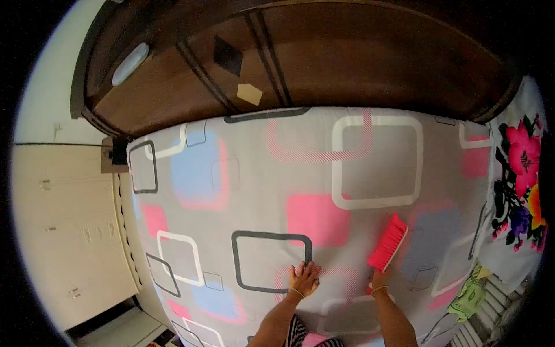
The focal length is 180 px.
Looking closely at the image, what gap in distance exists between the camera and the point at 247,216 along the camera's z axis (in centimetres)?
56.8

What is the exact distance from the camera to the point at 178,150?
59.3 centimetres

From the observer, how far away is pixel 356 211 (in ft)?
1.57

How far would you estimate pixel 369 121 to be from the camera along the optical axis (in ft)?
1.43

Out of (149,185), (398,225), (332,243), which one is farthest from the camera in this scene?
(149,185)

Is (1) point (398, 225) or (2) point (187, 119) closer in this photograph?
(1) point (398, 225)

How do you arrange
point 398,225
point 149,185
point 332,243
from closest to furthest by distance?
1. point 398,225
2. point 332,243
3. point 149,185

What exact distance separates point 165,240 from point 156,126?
0.51 metres

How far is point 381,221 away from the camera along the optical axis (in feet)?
1.48

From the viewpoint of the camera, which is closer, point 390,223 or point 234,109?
point 390,223

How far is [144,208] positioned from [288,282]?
0.78m

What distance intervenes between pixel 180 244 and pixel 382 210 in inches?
30.85

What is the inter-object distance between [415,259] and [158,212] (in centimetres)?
105.5

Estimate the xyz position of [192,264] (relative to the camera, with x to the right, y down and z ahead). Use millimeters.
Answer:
(-394, 381, 638)

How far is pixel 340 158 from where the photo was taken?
1.546 feet

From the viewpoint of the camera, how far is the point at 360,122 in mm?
440

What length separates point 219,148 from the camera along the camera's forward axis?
554 mm

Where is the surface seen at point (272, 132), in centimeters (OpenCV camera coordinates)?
(-3.1, -13.4, 51.0)

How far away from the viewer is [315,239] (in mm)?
522

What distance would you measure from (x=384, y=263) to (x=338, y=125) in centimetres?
44.8

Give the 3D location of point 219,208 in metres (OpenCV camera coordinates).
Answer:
(-0.222, 0.108, 0.588)

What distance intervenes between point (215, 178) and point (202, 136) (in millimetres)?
153

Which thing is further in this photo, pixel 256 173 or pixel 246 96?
pixel 256 173
